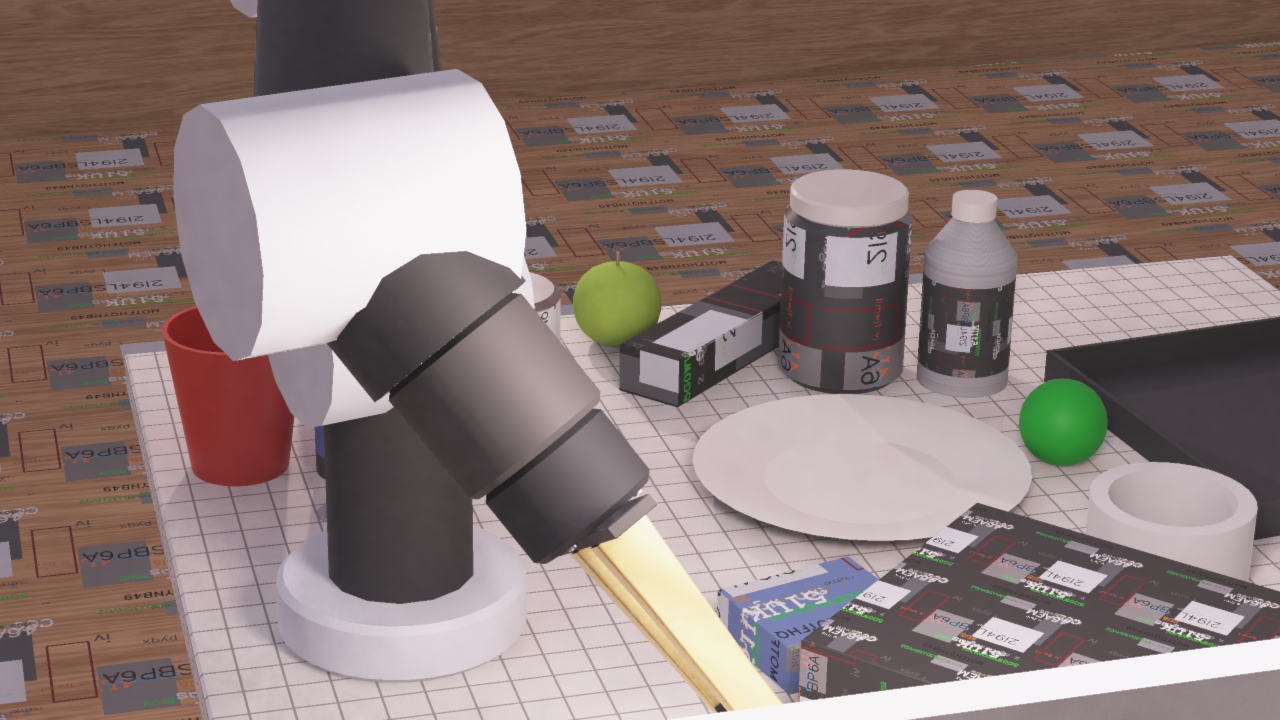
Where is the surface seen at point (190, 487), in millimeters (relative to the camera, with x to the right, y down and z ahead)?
(-283, 80, 1604)

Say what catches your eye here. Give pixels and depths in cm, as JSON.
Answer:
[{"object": "cup", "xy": [226, 407], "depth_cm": 157.6}, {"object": "ball", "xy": [1063, 422], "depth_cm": 162.0}]

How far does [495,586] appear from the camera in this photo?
1418 mm

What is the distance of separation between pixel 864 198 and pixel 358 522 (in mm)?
490

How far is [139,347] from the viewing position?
12.943 ft

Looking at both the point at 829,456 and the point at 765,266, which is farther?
the point at 765,266

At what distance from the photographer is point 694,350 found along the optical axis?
1729mm

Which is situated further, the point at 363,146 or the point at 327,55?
the point at 327,55

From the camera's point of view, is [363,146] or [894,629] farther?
[894,629]

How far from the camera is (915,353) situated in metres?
1.822

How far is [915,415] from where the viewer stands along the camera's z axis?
5.549ft

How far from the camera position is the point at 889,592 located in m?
1.317

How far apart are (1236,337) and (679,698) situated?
2.083 ft

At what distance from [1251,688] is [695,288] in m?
3.304

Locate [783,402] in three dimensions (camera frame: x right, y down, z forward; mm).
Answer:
(96, 28, 1701)

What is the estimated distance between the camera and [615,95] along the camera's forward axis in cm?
518.1

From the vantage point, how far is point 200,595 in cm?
147.5

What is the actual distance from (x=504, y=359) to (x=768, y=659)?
0.404 metres
